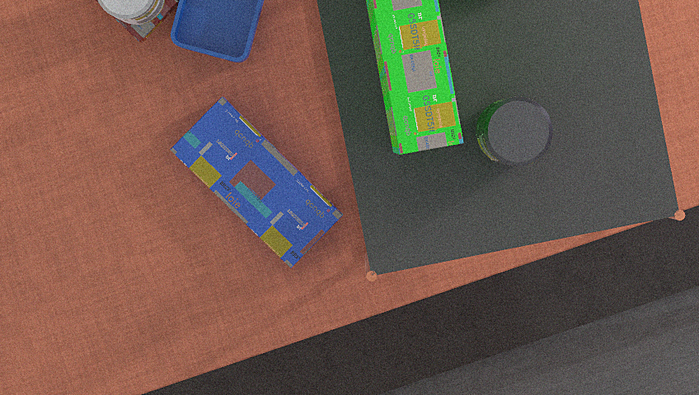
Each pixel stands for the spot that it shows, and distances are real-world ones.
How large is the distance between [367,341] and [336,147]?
0.703 metres

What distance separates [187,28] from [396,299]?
403mm

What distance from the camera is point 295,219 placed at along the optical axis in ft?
7.470

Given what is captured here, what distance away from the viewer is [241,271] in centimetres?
231.3

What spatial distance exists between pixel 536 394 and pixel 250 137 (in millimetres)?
508

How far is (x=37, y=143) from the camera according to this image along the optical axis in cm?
230.9

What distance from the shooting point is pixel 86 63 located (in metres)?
2.306

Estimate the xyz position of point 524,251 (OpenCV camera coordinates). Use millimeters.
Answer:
(206, 64, 2312)

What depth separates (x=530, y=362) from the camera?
275.3 centimetres

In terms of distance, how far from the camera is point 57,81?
90.81 inches

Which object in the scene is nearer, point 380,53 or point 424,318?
point 380,53

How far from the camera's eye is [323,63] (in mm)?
2306

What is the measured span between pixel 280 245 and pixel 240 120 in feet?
0.501

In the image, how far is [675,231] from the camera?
9.674ft

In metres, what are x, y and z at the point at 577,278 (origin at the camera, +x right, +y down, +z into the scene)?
(0.343, 0.122, 2.951)

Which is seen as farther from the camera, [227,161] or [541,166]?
[227,161]

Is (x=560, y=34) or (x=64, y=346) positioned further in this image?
(x=64, y=346)

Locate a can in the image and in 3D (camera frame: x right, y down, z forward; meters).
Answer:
(514, 131), at (0.156, -0.063, 1.859)
